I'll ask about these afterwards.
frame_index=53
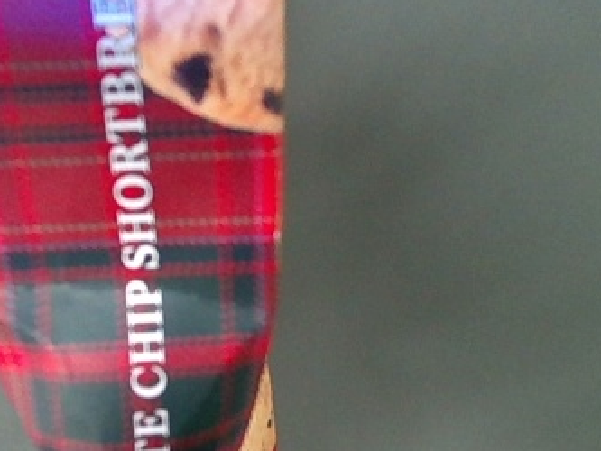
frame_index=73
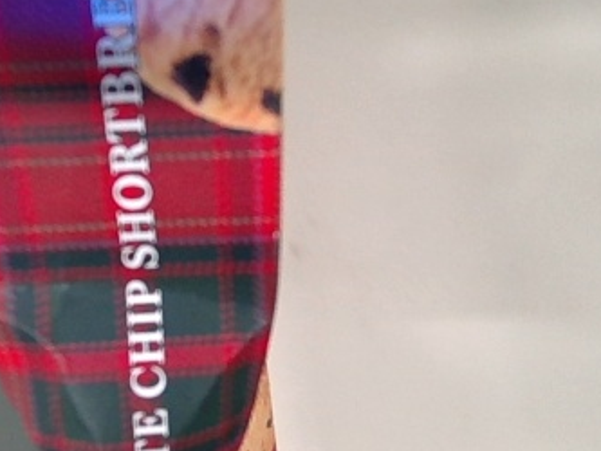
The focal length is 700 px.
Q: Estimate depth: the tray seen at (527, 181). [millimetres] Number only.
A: 266
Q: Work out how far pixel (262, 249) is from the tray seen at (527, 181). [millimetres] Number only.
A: 202
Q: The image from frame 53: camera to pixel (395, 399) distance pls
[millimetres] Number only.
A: 281
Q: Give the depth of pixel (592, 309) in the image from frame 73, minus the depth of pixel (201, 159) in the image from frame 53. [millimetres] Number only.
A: 212
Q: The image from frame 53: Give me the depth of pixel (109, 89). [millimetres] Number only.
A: 73
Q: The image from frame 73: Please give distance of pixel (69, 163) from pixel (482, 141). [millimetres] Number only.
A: 204
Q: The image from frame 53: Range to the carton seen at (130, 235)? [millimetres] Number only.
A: 78
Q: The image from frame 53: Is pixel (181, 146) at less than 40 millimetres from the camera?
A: no
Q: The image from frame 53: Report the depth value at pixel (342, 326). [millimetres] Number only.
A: 263
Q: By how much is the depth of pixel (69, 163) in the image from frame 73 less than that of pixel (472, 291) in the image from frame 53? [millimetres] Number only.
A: 188
